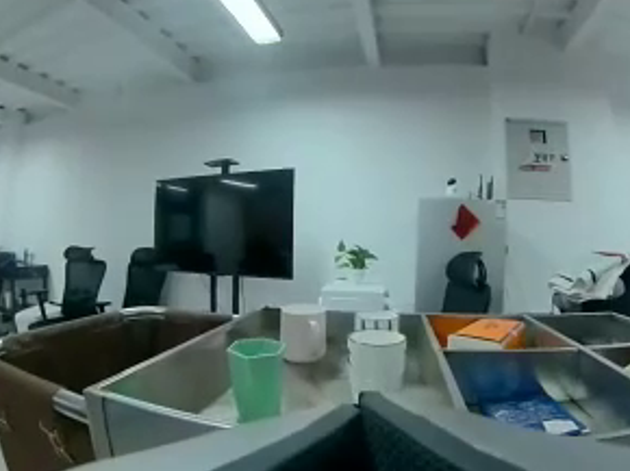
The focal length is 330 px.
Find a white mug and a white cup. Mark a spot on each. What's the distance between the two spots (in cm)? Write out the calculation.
White mug: at (300, 324), depth ≈ 53.6 cm
White cup: at (379, 350), depth ≈ 39.2 cm
Difference across the image ≈ 12.1 cm
Depth difference = 53.6 - 39.2 = 14.4 cm
Distance = √(difference across the image² + depth difference²) = √(12.1² + 14.4²) = 18.8 cm
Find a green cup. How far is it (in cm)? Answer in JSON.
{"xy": [253, 359], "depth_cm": 33.3}
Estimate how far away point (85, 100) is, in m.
2.877
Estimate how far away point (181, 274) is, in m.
2.533
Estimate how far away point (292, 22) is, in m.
2.124
